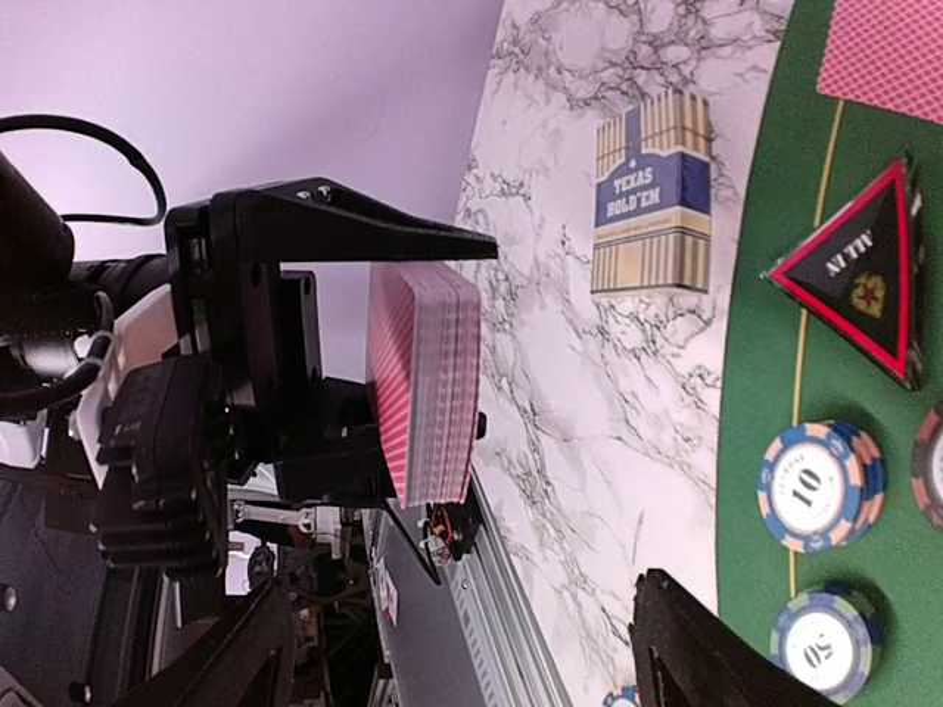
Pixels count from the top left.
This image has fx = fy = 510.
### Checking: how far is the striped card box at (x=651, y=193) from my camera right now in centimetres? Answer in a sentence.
The striped card box at (x=651, y=193) sits about 20.3 cm away.

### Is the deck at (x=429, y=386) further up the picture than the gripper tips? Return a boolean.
True.

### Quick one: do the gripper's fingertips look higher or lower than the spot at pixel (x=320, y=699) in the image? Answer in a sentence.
In the image, the gripper's fingertips appear higher than the spot at pixel (x=320, y=699).

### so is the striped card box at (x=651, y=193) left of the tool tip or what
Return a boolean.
false

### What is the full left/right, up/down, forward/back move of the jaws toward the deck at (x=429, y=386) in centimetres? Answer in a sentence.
Shift 0.8 cm to the left, 2.5 cm up and 4.7 cm forward.

